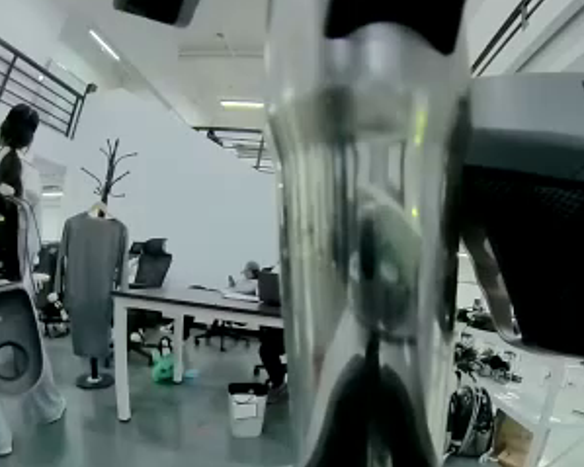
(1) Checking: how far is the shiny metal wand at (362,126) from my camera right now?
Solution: 5.9 centimetres.
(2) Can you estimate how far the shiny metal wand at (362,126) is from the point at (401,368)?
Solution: 5.3 centimetres.
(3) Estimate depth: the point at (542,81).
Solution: 6.6 centimetres.
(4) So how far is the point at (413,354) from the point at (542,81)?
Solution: 8.6 centimetres.
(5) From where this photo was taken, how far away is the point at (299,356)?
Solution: 6.7 centimetres.
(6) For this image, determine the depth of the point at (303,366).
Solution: 6.6 centimetres.
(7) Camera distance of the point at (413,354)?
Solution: 5.8 centimetres.
